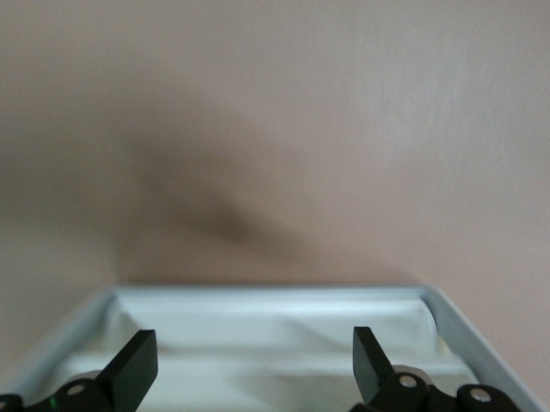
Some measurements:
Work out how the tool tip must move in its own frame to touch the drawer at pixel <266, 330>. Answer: 0.1 centimeters right, then 4.5 centimeters down, then 10.2 centimeters forward
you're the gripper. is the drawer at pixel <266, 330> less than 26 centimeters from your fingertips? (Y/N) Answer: Y
